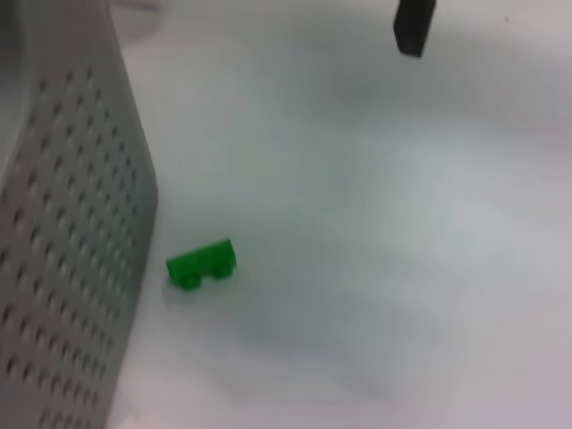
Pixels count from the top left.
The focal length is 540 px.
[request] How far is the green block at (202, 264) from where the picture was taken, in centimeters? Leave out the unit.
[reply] 25.1
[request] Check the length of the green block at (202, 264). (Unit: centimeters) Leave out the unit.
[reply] 3.2
